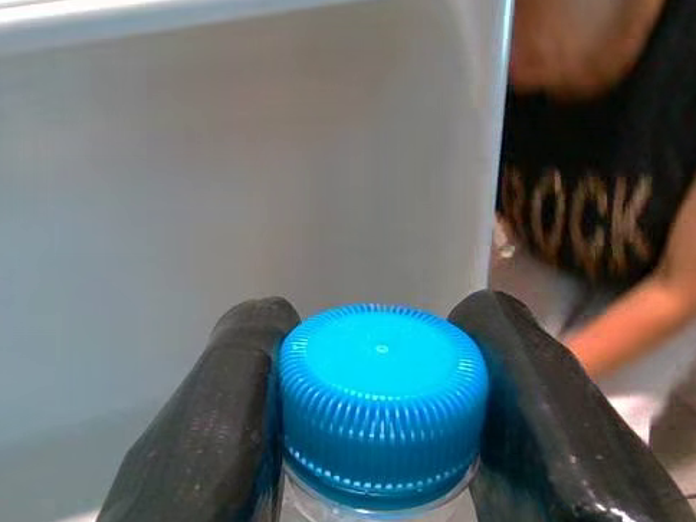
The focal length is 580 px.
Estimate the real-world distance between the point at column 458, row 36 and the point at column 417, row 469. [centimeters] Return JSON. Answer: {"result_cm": 13.6}
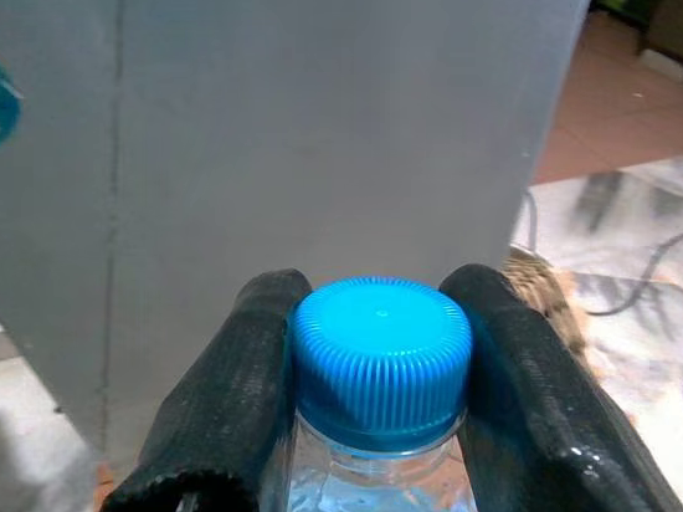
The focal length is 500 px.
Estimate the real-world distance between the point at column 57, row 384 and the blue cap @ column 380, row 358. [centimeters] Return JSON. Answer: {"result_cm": 41.0}
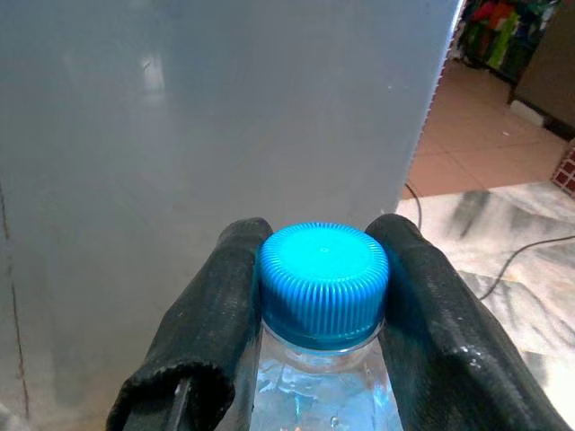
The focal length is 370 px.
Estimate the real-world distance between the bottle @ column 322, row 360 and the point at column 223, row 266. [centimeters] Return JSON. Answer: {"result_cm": 3.0}
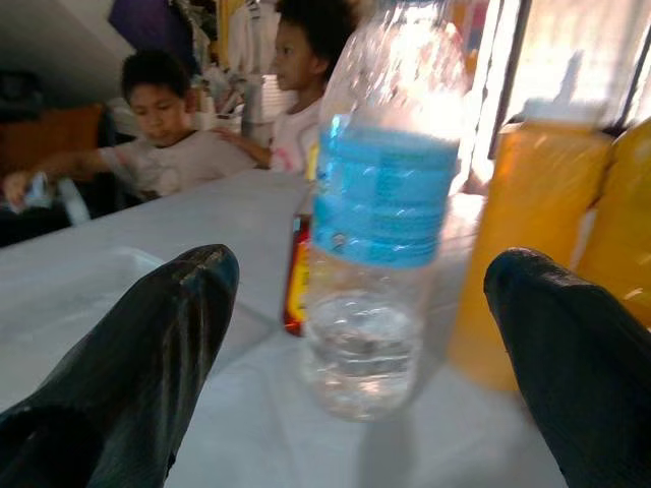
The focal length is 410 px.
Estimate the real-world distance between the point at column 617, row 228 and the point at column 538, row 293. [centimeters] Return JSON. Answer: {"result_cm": 15.4}
